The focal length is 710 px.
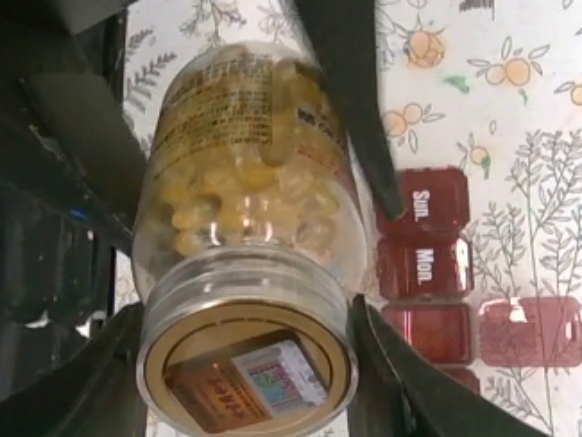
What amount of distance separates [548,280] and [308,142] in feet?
0.665

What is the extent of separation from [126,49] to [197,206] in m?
0.261

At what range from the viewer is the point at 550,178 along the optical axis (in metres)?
0.320

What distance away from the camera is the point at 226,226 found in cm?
12.9

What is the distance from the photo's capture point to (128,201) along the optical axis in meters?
0.163

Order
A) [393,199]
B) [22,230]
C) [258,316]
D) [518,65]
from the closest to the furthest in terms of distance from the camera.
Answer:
[258,316], [393,199], [518,65], [22,230]

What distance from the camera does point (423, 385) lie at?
95mm

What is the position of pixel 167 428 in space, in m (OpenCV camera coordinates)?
(-0.015, 0.025, 0.082)

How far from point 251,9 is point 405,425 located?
0.999 feet

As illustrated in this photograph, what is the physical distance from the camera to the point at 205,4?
0.365 meters

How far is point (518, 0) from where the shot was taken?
334 mm

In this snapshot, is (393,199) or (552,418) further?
(552,418)

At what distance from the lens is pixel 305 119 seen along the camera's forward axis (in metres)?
0.154

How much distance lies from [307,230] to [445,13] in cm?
24.1

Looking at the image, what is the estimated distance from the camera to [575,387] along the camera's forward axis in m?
0.305

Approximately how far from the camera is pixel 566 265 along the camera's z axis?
313 millimetres

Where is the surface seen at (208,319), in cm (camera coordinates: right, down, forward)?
(-1.4, 1.7, 11.6)

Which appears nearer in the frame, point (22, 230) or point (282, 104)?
point (282, 104)

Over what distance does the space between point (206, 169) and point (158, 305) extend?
3.1cm

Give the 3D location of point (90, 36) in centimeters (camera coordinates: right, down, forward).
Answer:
(-10.8, -9.8, 37.4)

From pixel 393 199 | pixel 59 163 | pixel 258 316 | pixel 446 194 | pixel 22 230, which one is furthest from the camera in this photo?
pixel 22 230

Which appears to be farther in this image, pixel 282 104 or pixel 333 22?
pixel 282 104

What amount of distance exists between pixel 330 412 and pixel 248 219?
4.9cm
